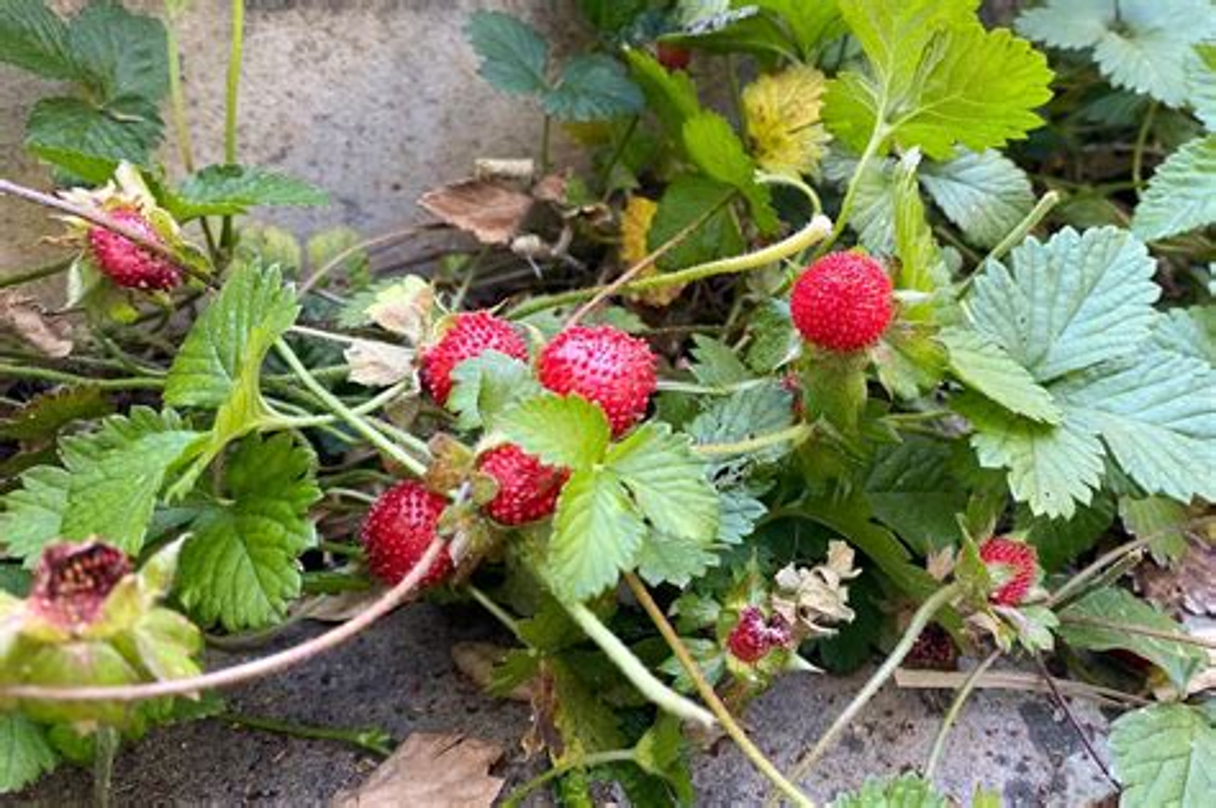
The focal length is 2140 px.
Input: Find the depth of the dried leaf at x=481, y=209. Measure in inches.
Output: The camera is 12.4 inches from the dried leaf at x=481, y=209.
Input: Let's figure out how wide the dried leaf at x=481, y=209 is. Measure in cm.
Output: 0.9 centimeters, roughly.
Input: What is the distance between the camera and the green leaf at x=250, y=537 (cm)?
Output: 23.9 centimeters, roughly.
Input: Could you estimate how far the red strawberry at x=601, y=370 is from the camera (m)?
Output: The red strawberry at x=601, y=370 sits about 0.234 meters away.
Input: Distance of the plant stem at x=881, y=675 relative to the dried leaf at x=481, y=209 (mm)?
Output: 103 millimeters or so.
